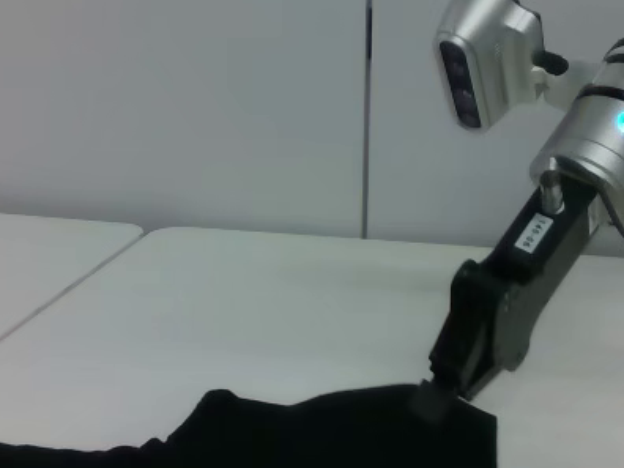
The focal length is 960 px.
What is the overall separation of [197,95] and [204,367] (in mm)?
357

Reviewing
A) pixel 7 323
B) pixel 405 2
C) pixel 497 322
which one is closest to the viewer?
pixel 497 322

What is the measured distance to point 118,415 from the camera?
0.543 metres

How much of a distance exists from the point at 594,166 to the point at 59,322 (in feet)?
1.239

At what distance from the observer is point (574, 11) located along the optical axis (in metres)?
0.813

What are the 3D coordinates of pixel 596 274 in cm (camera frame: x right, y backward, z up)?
(22.7, -79.3, -3.3)

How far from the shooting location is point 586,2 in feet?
2.653

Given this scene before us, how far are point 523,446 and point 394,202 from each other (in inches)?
15.43

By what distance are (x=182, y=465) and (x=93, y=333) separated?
20.2cm

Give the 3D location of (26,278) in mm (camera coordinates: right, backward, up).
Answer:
(-231, -765, -36)

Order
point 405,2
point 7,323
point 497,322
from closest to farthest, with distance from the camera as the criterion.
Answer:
point 497,322 → point 7,323 → point 405,2

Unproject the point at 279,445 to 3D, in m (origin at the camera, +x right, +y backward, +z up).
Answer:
(-0.017, -0.502, -0.110)

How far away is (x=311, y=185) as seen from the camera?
896 millimetres

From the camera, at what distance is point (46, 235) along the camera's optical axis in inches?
34.44

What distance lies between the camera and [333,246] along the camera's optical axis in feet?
2.812

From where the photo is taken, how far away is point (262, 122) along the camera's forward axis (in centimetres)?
88.6

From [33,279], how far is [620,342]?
1.444 ft

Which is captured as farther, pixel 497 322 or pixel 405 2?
pixel 405 2

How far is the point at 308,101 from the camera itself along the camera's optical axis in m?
0.873

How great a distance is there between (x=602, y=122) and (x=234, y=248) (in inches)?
15.83

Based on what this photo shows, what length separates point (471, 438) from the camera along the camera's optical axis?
0.510 metres

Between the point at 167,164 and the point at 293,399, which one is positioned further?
the point at 167,164

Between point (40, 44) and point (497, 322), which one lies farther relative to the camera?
point (40, 44)
